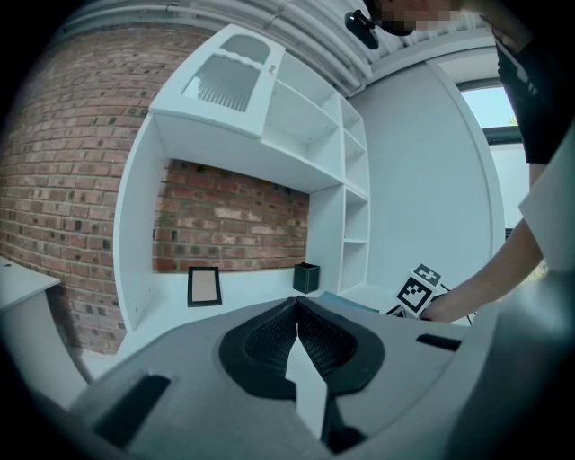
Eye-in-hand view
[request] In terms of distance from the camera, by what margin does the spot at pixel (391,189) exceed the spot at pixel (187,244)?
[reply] around 37.1 centimeters
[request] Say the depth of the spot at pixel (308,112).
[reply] around 50.7 centimeters
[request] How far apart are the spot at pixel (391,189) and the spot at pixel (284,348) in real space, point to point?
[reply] around 113.5 centimeters
